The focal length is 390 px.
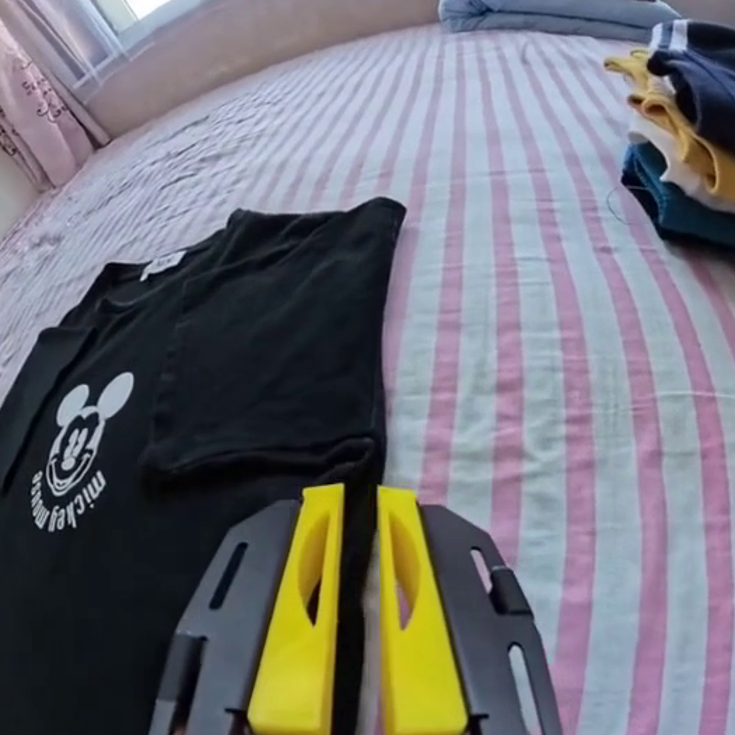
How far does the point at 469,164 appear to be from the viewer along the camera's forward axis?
0.994ft

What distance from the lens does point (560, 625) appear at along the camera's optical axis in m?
0.10

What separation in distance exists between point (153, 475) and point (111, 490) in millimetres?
42

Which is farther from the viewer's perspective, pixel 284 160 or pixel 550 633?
pixel 284 160

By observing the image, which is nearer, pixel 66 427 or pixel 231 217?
pixel 66 427

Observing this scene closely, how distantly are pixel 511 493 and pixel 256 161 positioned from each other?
465 mm

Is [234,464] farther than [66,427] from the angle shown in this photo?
No

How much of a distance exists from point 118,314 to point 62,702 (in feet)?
1.04

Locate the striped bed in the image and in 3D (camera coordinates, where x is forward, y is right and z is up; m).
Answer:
(665,401), at (0.142, 0.128, -0.005)

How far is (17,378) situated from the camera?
36.7cm

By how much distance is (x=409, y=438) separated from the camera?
16.7cm

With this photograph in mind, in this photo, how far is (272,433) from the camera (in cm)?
18.3

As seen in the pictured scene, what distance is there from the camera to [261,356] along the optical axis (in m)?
0.22

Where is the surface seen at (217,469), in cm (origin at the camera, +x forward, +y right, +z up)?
(18.3, -7.6, -4.8)

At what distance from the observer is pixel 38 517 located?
214 millimetres

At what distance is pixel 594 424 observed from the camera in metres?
0.15

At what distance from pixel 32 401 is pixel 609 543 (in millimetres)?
463

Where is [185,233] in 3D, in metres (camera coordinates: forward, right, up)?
(0.383, -0.184, 0.149)
